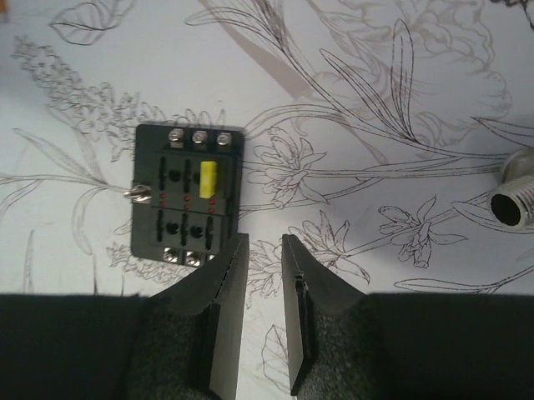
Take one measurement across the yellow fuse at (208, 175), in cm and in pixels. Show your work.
Actual size ≈ 1.9 cm
Edge pixels: (208, 161), (208, 197)
Apparent size = 197 - 161 = 36 px
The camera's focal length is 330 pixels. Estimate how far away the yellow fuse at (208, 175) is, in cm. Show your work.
Depth = focal length * actual size / apparent size = 330 * 1.9 / 36 = 17.4 cm
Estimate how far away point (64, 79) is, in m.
0.216
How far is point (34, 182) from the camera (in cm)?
23.0
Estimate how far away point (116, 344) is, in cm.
3.2
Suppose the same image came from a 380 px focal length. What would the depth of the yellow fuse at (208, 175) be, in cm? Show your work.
Depth = focal length * actual size / apparent size = 380 * 1.9 / 36 = 20.1 cm
